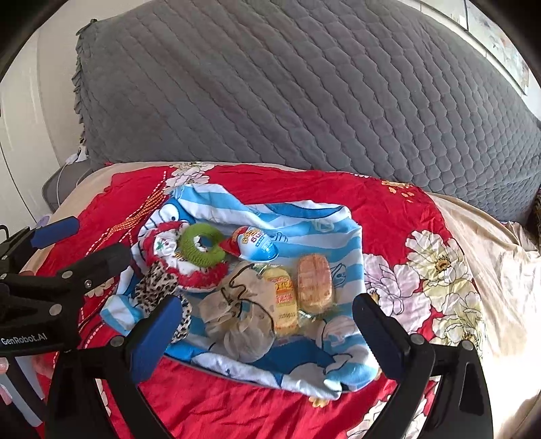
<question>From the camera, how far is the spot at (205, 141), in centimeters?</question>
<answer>The depth is 48.3 cm.</answer>
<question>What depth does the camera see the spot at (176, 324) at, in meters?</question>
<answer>0.099 m from the camera.</answer>
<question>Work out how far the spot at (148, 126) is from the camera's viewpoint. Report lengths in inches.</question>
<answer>Roughly 17.7 in.</answer>
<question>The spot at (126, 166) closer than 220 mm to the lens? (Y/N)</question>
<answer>N.</answer>
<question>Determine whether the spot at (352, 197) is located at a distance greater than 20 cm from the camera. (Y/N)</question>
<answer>Y.</answer>
